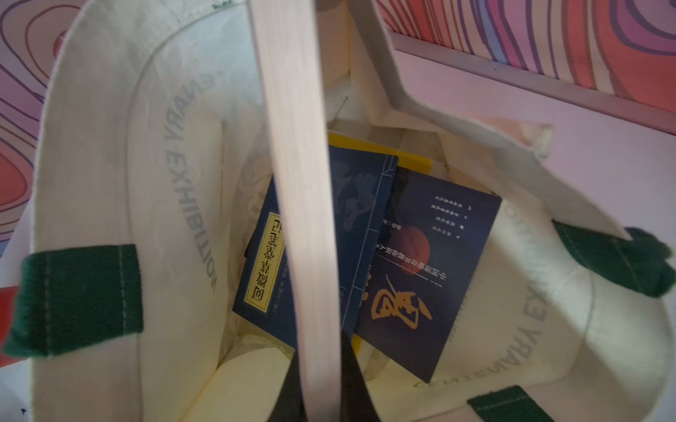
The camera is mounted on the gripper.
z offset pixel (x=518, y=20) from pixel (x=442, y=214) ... 0.08 metres
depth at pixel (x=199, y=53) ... 0.14 metres
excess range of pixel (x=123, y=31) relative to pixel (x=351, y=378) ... 0.05 metres
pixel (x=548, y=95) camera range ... 0.28 metres
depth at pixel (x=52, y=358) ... 0.09 metres
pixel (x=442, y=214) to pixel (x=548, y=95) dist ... 0.24 metres
